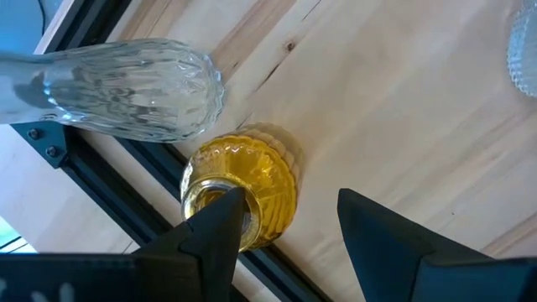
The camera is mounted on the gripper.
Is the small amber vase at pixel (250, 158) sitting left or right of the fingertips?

left

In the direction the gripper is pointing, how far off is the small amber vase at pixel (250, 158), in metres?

roughly 0.014m

